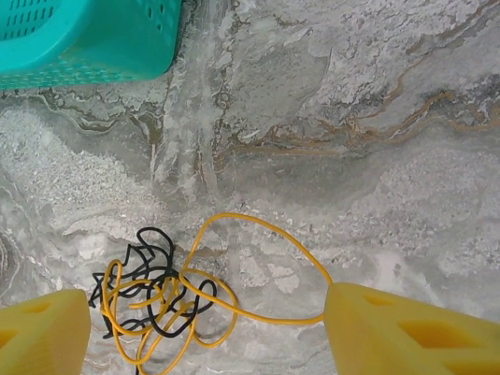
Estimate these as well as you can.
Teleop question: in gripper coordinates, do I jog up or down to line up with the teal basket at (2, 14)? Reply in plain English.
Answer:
Move up.
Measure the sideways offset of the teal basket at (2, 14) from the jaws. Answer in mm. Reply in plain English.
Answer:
176 millimetres to the left, more or less.
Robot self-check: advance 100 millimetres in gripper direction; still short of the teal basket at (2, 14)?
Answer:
yes
